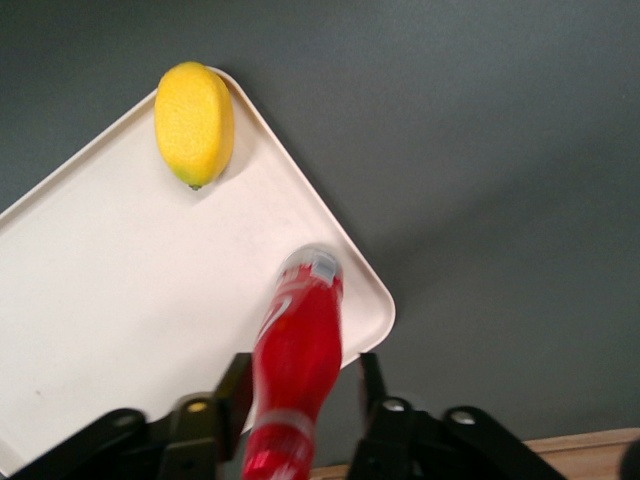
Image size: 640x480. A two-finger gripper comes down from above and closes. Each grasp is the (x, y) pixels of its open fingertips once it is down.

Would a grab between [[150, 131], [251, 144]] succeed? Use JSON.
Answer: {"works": true}

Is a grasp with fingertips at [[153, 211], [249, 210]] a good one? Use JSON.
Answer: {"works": false, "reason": "misses"}

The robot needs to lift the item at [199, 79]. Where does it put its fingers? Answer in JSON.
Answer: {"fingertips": [[152, 132], [251, 130]]}

